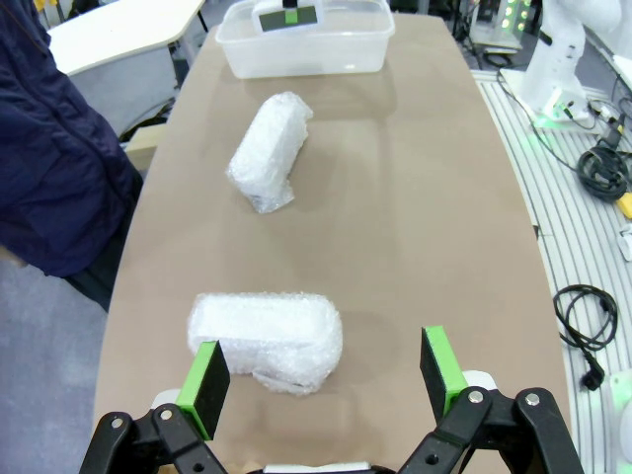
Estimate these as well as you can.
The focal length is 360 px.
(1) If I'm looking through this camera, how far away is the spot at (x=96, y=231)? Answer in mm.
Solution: That's 557 millimeters.
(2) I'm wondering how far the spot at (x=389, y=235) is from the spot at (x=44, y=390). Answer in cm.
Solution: About 172.8 centimeters.
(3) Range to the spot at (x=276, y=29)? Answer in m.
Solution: It's 0.574 meters away.
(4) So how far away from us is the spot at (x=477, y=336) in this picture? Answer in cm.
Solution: Roughly 39.3 centimeters from the viewpoint.
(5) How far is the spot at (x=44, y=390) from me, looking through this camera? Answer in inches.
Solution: Estimated at 48.4 inches.
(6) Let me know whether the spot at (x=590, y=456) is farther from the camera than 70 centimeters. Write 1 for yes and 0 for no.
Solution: 0
